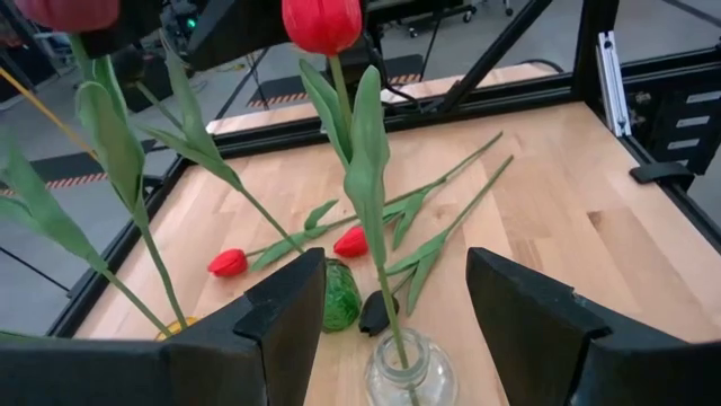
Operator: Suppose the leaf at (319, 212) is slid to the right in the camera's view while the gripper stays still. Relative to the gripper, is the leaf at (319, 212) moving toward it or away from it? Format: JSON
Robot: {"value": "toward it"}
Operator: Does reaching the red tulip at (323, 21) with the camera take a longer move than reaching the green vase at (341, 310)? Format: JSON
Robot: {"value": "no"}
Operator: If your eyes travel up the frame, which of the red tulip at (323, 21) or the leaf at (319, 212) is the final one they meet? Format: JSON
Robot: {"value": "the red tulip"}
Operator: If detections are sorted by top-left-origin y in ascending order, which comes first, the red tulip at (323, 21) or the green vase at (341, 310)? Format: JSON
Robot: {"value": "the red tulip"}
